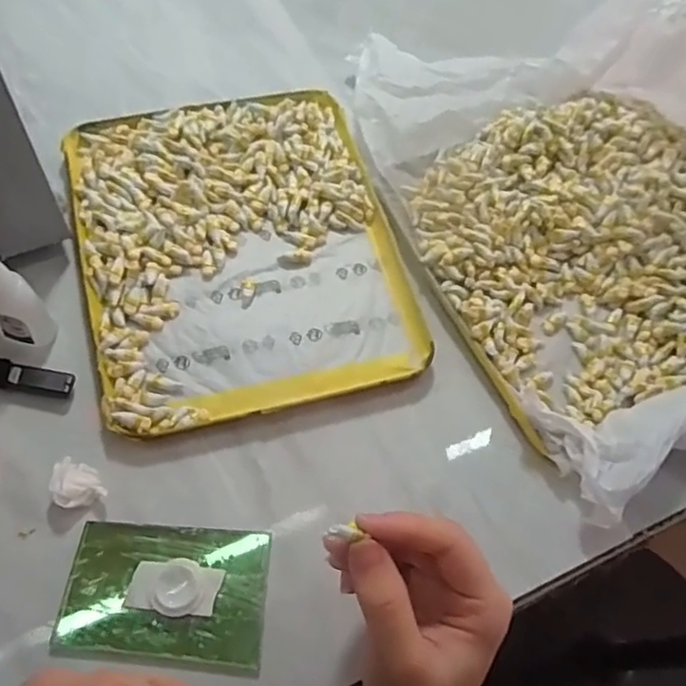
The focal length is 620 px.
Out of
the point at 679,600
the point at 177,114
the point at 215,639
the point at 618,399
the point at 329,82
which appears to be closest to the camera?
the point at 215,639

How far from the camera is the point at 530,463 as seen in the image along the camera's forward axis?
0.373 meters

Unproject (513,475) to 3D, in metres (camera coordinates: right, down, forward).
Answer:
(0.100, 0.079, 0.367)

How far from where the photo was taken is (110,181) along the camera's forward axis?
1.402ft

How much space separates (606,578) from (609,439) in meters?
0.874

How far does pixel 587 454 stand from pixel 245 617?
0.208m

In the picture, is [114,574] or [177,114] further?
[177,114]

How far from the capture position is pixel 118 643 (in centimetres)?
29.7

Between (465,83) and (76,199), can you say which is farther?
(465,83)

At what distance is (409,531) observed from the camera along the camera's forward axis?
0.258m

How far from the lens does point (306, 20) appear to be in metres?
0.559

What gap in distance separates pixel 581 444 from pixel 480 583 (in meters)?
0.139

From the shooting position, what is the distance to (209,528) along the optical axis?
1.104 ft

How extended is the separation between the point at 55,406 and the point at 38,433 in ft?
0.064

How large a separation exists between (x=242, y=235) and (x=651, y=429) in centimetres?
28.3

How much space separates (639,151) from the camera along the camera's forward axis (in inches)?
18.07

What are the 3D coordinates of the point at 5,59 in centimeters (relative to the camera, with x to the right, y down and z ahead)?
(-25.2, -21.0, 47.3)

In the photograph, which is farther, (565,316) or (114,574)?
(565,316)

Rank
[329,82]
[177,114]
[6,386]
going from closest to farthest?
[6,386] < [177,114] < [329,82]

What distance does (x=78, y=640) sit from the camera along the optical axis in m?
0.296

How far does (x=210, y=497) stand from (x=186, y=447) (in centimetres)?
3.4

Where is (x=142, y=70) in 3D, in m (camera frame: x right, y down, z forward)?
(-0.161, -0.215, 0.509)

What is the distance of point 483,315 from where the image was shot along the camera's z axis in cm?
39.9
